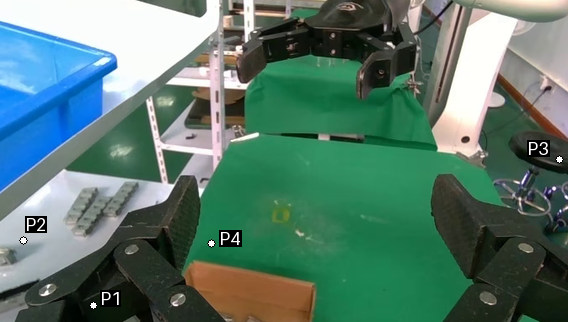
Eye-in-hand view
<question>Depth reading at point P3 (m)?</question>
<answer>1.805 m</answer>
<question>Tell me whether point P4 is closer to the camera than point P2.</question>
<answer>yes</answer>
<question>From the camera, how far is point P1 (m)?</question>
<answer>0.096 m</answer>
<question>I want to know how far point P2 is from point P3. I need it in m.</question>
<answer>2.192 m</answer>
